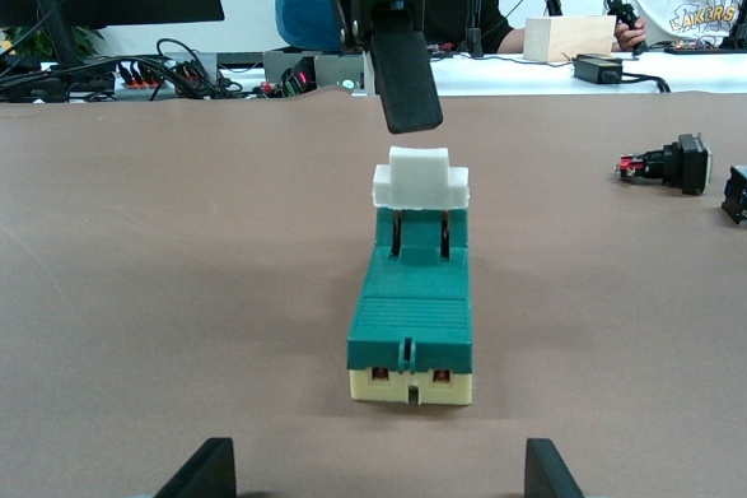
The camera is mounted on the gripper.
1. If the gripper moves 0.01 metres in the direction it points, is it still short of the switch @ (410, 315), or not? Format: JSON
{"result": true}
